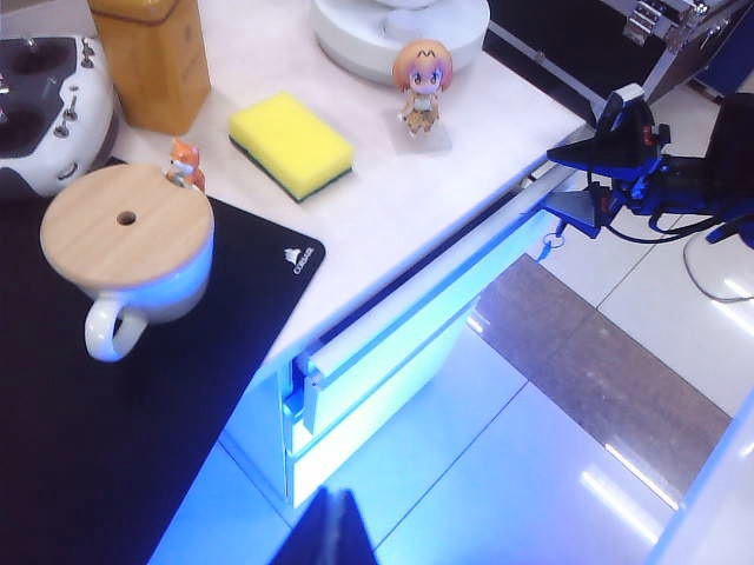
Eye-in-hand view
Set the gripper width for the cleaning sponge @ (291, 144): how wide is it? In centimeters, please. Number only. 7.3
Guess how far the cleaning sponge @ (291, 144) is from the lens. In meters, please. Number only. 0.483
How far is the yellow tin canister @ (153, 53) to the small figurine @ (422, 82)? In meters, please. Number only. 0.230
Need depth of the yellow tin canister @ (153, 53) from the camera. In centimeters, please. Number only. 43.9
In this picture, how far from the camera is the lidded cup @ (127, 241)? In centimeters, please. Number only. 34.2
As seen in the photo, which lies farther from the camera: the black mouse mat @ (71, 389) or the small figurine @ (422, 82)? small figurine
